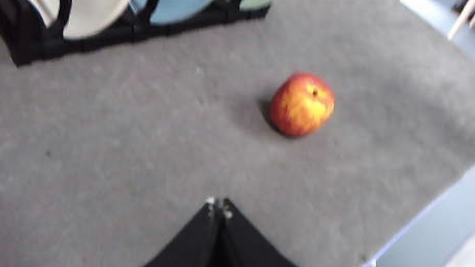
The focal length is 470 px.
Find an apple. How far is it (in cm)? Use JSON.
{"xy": [304, 103], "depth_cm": 52.8}
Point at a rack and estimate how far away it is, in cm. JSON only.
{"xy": [31, 41], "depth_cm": 49.3}
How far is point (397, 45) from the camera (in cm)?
83.9
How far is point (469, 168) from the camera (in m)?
0.66
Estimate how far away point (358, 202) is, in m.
0.54
